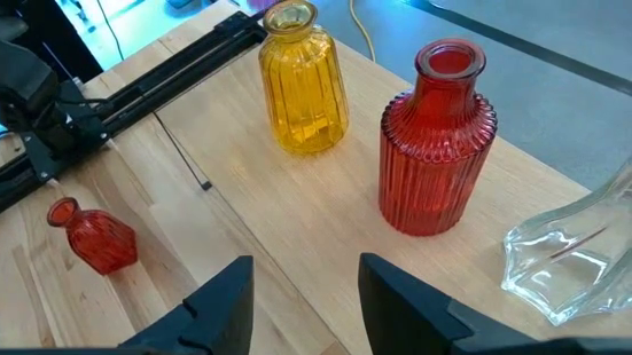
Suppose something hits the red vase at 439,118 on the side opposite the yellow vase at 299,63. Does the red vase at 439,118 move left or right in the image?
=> left
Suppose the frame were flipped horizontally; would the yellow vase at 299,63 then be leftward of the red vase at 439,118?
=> no
